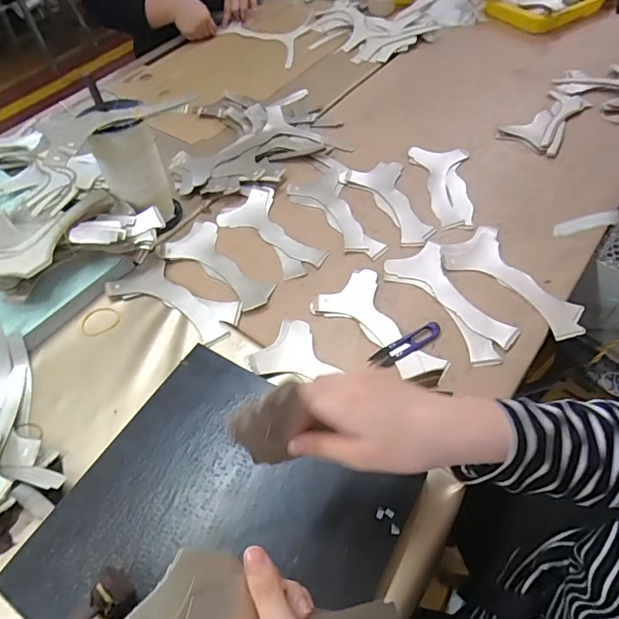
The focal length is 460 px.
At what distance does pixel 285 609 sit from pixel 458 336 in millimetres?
374

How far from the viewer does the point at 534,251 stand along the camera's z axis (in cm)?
61.6

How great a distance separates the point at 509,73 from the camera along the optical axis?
900 mm

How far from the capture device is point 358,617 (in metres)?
0.325

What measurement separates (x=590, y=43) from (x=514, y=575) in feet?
3.518

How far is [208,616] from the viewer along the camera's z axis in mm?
265

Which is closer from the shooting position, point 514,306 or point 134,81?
point 514,306

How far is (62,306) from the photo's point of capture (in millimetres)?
605

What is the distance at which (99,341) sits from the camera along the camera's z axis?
593 millimetres

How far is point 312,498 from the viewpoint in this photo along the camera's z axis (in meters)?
0.437

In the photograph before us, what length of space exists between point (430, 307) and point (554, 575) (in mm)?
305

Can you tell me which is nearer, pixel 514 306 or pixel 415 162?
pixel 514 306

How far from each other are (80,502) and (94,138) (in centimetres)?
42.8

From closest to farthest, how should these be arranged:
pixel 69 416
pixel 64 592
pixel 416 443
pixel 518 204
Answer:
pixel 416 443, pixel 64 592, pixel 69 416, pixel 518 204

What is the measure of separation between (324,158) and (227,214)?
7.73 inches

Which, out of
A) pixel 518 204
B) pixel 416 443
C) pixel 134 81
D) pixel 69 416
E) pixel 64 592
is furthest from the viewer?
pixel 134 81

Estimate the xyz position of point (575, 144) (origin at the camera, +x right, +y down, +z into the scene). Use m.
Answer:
(0.429, -0.265, 0.735)

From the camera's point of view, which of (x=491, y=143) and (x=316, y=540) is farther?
(x=491, y=143)

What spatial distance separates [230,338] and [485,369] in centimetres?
31.1

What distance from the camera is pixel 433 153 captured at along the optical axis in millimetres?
762

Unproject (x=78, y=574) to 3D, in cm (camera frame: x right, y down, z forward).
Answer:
(-20.8, 23.8, 41.0)

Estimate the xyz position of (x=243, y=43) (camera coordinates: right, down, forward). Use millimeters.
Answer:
(-154, -623, 1068)

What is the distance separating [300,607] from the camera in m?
0.292
